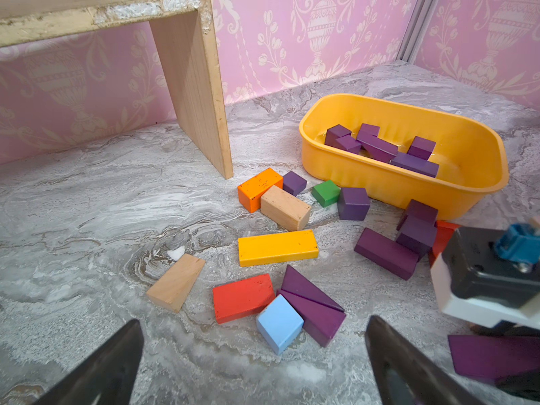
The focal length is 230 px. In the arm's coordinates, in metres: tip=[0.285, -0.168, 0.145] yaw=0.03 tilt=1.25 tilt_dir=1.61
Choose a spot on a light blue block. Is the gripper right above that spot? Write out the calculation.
Light blue block: at (278, 324)
Where the gripper would land: (257, 383)
Offset right in the picture ~ 0.018 m
Offset up in the picture ~ 0.034 m
Picture right, in the arm's axes = (cos(yaw), sin(yaw)) = (cos(0.03), sin(0.03)) = (1.000, 0.030)
Picture up, in the arm's axes = (-sin(yaw), cos(yaw)) = (-0.030, 1.000)
Move = offset right * picture right + offset up * picture up = 0.018 * (1.000, 0.030) + 0.034 * (-0.030, 1.000) = (0.017, 0.035) m
New position = tip + move = (0.285, -0.168) + (0.017, 0.035) = (0.302, -0.133) m
Distance to move = sqrt(0.017**2 + 0.035**2) = 0.039 m
Lined up (within 0.02 m)? 0.039 >= 0.02, so no
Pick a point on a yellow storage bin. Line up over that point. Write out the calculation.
Yellow storage bin: at (389, 186)
Where the gripper would land: (257, 383)
Offset right in the picture ~ 0.166 m
Offset up in the picture ~ 0.179 m
Picture right, in the arm's axes = (cos(yaw), sin(yaw)) = (cos(0.03), sin(0.03)) = (1.000, 0.030)
Picture up, in the arm's axes = (-sin(yaw), cos(yaw)) = (-0.030, 1.000)
Move = offset right * picture right + offset up * picture up = 0.166 * (1.000, 0.030) + 0.179 * (-0.030, 1.000) = (0.161, 0.184) m
New position = tip + move = (0.285, -0.168) + (0.161, 0.184) = (0.446, 0.016) m
Distance to move = sqrt(0.161**2 + 0.184**2) = 0.244 m
Already lined up (within 0.02 m)? 0.244 >= 0.02, so no
